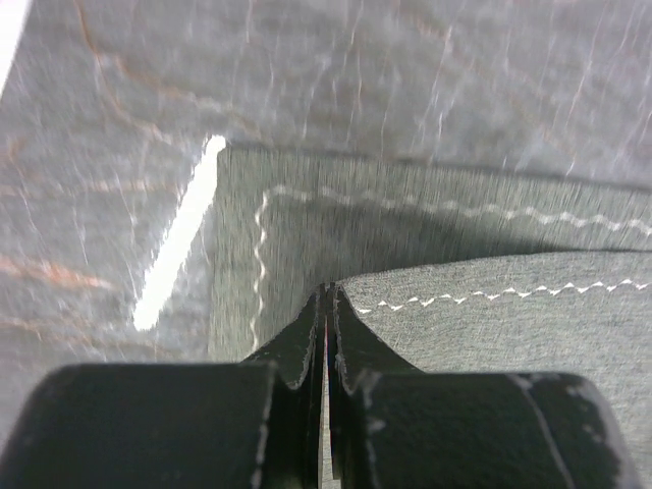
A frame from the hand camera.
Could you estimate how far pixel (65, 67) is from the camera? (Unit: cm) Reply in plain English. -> Pixel (65, 67) sits about 16.5 centimetres away.
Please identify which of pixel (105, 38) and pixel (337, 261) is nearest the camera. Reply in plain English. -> The closer one is pixel (105, 38).
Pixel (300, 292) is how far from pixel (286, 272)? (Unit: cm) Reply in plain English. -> Close to 1.4 centimetres.
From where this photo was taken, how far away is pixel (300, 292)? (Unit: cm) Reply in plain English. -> Maybe 21.1 centimetres.
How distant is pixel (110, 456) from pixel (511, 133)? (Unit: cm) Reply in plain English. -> I'd say 21.6 centimetres.
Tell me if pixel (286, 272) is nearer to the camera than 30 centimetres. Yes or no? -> yes
